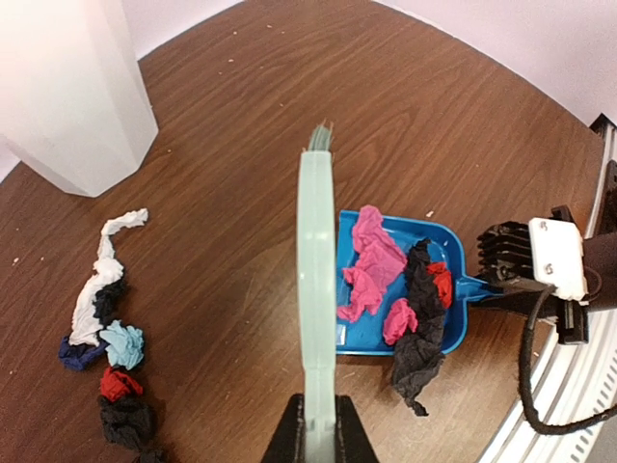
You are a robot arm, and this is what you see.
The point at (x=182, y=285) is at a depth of 0.289 m.
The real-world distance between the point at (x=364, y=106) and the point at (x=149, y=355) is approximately 0.369 m.
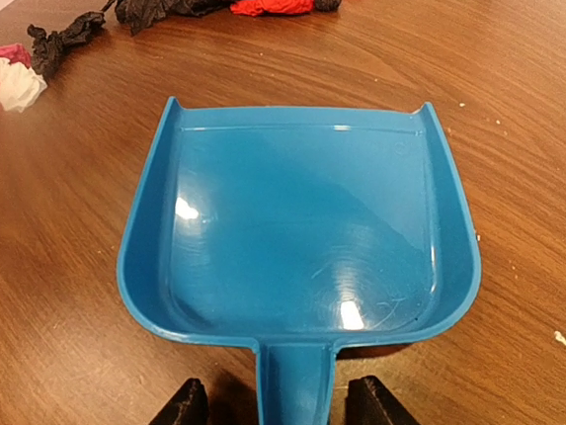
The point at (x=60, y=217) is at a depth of 0.134 m.
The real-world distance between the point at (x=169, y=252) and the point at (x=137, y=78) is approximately 0.123 m.
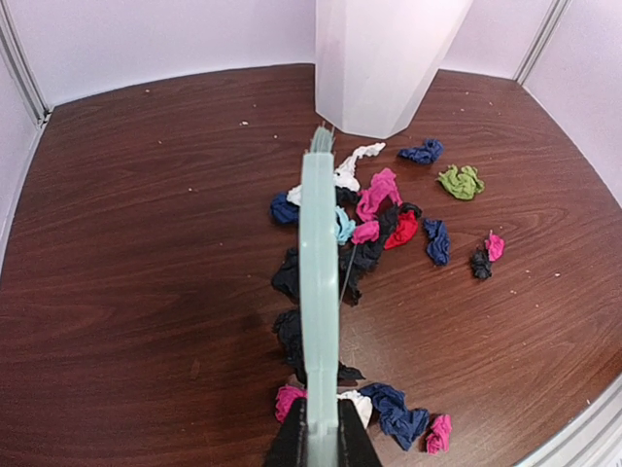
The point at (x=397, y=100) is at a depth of 0.409 m.
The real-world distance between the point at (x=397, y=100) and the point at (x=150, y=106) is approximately 0.388 m.
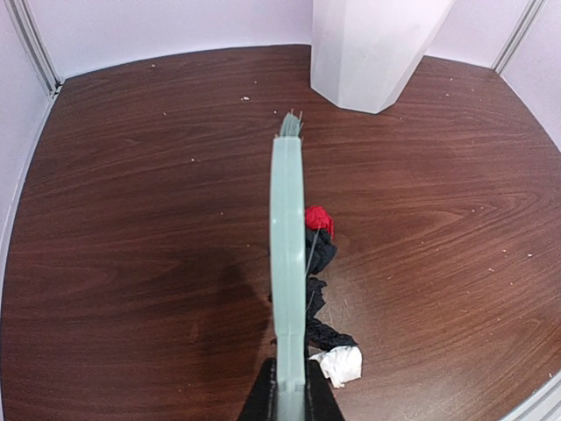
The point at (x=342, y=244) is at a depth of 0.325 m.
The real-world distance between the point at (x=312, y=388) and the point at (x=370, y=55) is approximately 0.393 m.
